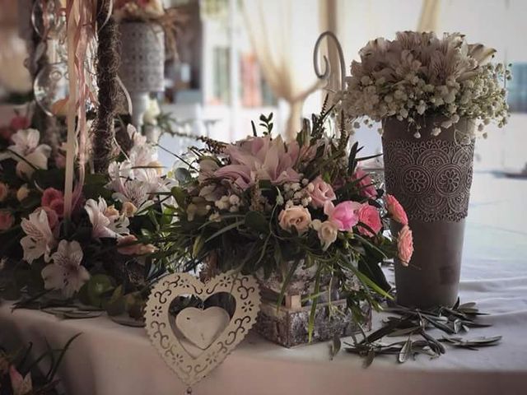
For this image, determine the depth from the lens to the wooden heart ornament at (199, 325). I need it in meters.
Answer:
around 1.453 m
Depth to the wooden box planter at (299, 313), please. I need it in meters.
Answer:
around 1.427 m
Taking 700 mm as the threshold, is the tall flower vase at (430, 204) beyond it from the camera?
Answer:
yes
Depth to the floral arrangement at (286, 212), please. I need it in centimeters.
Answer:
around 137.8 cm
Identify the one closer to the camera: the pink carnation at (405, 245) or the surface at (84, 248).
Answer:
the pink carnation at (405, 245)
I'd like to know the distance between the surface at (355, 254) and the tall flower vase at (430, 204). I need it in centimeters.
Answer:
around 19.7 cm
